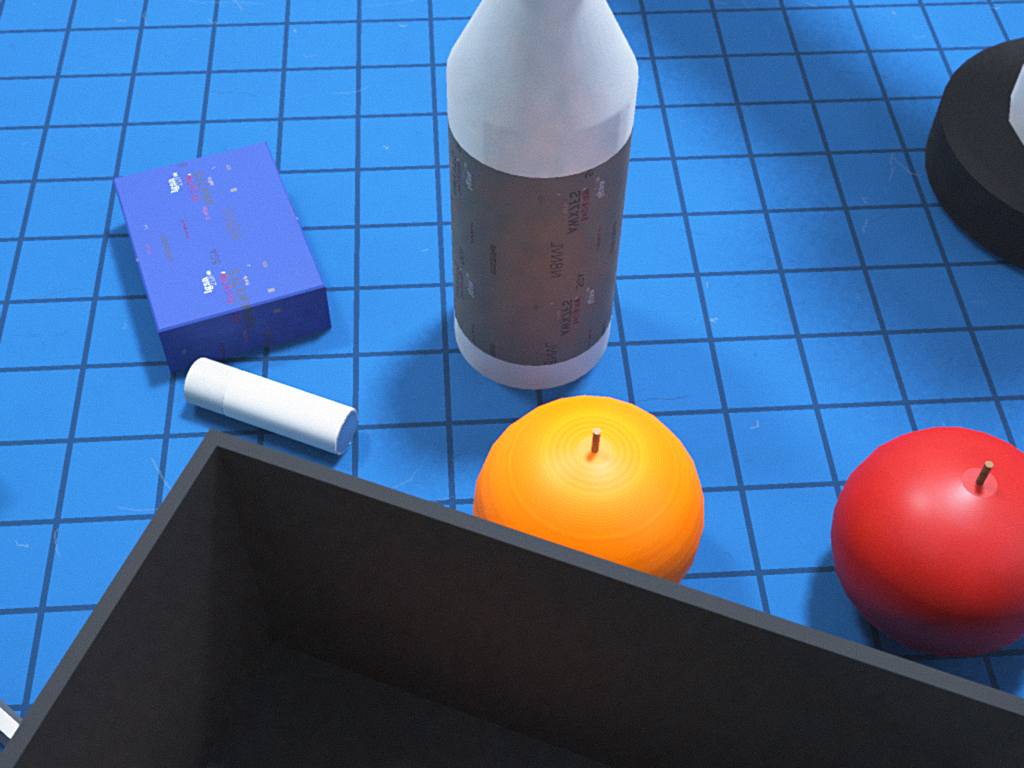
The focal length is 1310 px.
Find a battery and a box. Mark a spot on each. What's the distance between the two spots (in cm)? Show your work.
Battery: pixel (270, 405), depth: about 48.9 cm
Box: pixel (222, 256), depth: about 52.2 cm
Difference in the image plane: about 6.4 cm
Depth difference = 52.2 - 48.9 = 3.3 cm
Straight-line distance = sqrt(difference in the image plane^2 + depth difference^2) = sqrt(6.4^2 + 3.3^2) = 7.2 cm
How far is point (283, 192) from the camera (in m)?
0.544
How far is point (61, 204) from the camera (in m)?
0.576
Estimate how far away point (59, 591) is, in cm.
45.9
